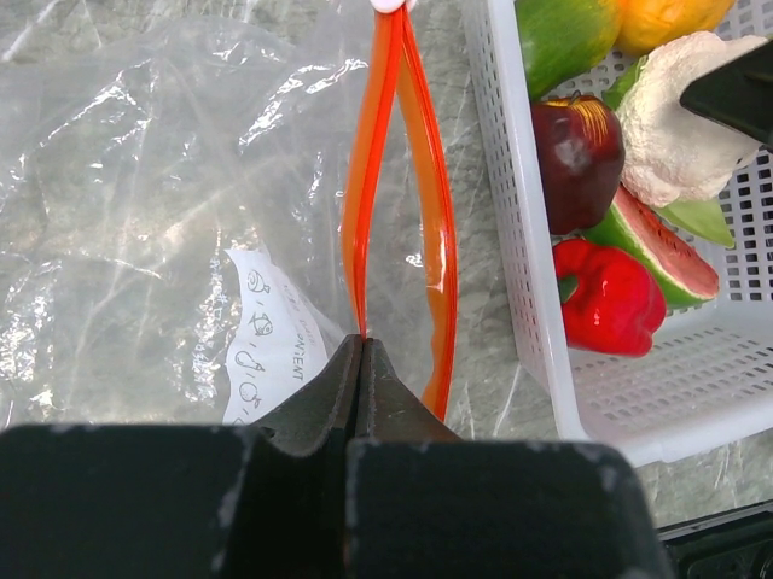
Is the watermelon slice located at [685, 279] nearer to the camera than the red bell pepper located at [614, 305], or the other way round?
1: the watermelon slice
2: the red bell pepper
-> 2
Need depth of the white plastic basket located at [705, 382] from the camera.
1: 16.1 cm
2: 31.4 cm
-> 2
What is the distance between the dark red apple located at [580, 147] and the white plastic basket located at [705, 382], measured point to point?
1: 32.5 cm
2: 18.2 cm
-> 2
